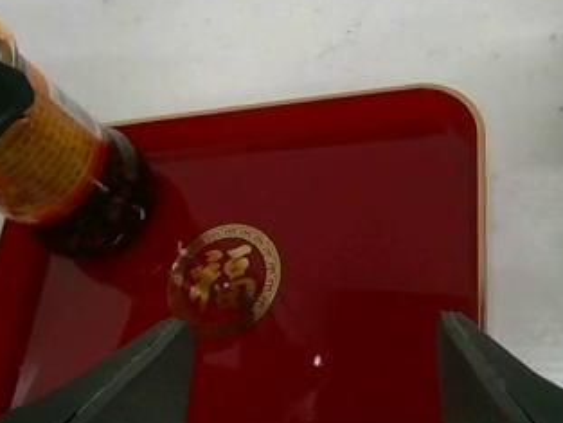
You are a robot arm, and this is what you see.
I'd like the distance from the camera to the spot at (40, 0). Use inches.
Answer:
Around 18.9 in
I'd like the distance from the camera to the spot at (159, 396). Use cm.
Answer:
Around 12.1 cm
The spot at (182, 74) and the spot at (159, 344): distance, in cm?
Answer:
Around 29.4 cm
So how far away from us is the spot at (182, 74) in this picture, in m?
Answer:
Around 0.399 m
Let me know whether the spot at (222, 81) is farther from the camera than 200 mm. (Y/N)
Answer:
Y
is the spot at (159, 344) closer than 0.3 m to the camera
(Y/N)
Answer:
Y
